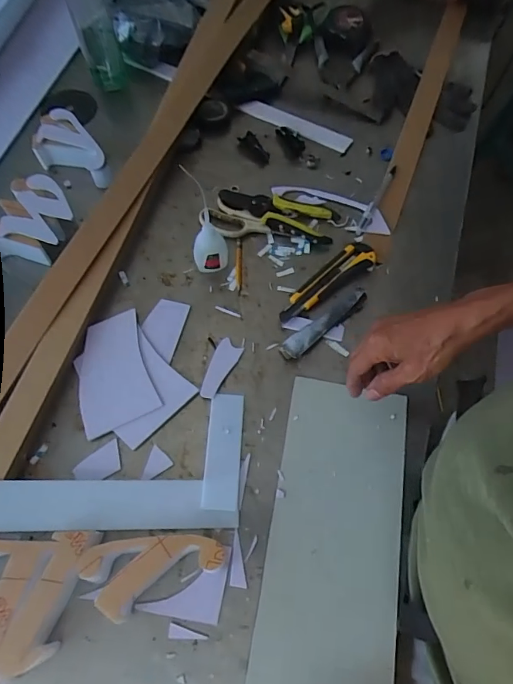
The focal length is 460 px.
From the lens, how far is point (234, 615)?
0.456 meters

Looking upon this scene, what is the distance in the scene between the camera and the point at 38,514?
467mm

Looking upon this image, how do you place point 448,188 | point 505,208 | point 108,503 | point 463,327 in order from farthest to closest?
1. point 505,208
2. point 448,188
3. point 108,503
4. point 463,327

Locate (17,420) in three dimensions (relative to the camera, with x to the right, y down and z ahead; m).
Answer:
(-0.274, 0.090, 0.522)

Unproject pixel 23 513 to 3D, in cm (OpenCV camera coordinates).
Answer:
(-23.7, 17.5, 46.5)

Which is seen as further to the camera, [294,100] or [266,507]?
[294,100]

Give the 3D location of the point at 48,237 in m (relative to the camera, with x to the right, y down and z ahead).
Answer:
(-0.269, -0.136, 0.590)

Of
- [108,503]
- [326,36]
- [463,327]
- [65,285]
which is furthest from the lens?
[326,36]

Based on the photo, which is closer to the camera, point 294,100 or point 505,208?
point 294,100

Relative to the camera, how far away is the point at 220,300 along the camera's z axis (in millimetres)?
607

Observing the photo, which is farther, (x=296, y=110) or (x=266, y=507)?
(x=296, y=110)

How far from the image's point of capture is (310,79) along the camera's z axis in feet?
2.557

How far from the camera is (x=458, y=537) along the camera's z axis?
0.303 meters

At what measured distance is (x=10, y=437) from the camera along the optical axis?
1.686ft

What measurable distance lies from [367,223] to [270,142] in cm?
21.4

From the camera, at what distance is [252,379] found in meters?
0.562

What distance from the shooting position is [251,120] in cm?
74.6

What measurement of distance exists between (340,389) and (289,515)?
0.160m

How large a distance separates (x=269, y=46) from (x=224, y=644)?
890 mm

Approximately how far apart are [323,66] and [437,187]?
30.1 cm

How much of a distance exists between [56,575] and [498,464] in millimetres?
399

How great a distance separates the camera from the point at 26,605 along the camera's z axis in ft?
1.387

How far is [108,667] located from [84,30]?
0.821 m
